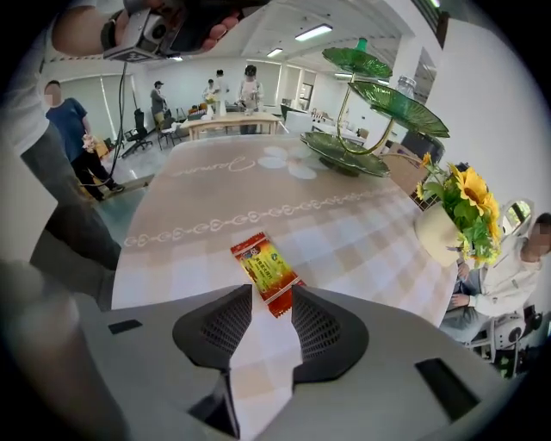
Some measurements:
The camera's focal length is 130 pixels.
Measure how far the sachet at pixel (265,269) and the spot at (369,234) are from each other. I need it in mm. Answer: 165 millimeters.
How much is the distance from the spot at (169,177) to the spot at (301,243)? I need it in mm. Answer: 277 millimeters.
